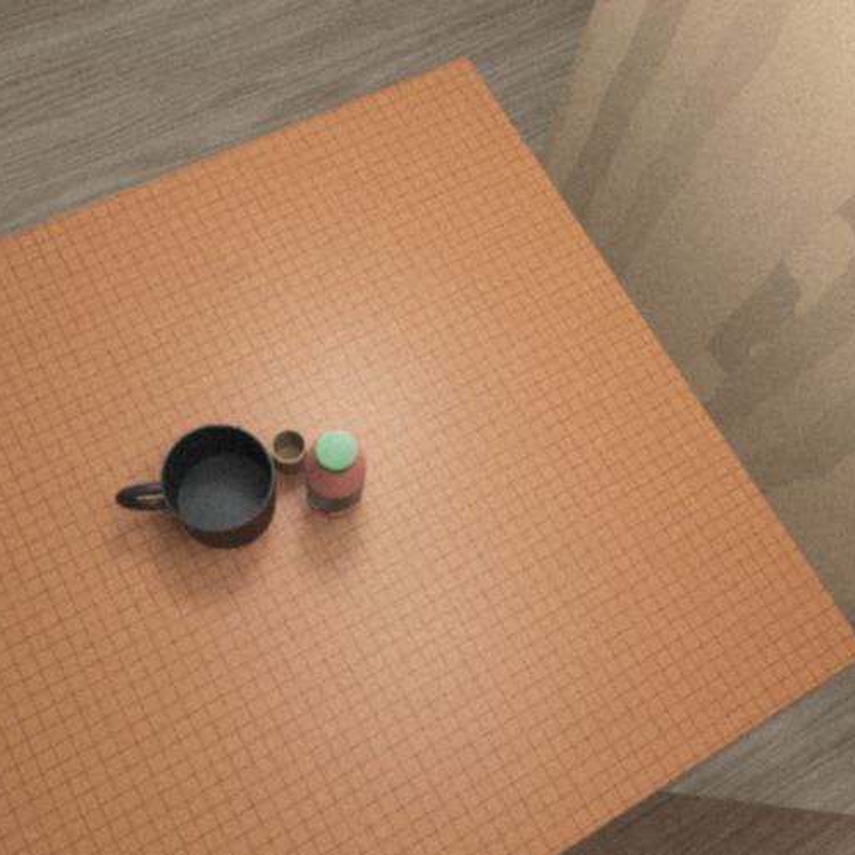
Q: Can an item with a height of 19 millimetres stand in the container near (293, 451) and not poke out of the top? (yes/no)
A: Yes.
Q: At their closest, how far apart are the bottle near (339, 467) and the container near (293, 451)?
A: 9 millimetres.
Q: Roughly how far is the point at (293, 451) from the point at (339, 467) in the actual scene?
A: 128 millimetres.
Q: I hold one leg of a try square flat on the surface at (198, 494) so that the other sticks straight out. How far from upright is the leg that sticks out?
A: 0 degrees.
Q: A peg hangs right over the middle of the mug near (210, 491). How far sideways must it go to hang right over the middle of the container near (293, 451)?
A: 64 millimetres.
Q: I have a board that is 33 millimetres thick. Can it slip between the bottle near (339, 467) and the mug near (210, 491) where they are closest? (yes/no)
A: No.
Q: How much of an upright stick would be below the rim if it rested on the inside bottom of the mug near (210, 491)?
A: 67 millimetres.
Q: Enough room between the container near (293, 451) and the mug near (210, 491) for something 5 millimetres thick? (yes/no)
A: Yes.
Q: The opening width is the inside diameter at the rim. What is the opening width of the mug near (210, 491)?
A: 83 millimetres.
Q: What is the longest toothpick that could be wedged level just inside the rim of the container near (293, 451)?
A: 26 millimetres.
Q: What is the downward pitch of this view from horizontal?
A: 69 degrees.
